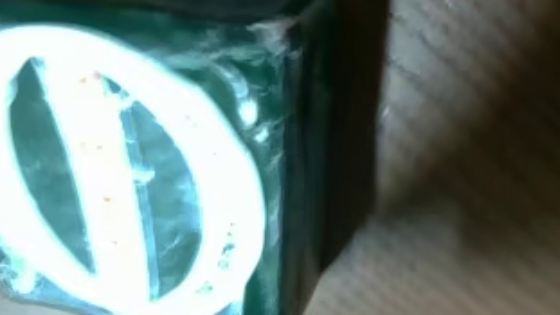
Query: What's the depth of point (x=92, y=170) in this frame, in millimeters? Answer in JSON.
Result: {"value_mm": 92}
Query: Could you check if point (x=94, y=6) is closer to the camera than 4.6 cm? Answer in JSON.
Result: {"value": false}
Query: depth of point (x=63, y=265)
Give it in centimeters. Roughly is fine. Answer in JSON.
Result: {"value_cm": 11}
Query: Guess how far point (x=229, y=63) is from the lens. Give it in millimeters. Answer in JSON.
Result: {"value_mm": 77}
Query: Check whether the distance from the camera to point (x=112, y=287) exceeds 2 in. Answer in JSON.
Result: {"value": true}
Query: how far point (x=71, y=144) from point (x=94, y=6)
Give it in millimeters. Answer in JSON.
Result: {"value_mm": 22}
